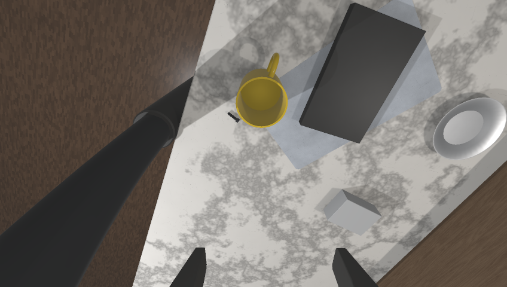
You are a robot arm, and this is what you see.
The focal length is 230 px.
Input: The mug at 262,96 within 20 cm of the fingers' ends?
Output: No.
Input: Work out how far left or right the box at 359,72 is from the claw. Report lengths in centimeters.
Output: Right: 19.2 cm.
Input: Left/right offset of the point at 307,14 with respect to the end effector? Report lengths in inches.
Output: Right: 3.5 in.
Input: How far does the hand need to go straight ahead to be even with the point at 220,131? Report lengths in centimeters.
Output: About 39.6 cm.
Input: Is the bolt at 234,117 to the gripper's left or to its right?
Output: Left.
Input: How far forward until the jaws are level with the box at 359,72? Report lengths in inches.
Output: About 14.3 in.
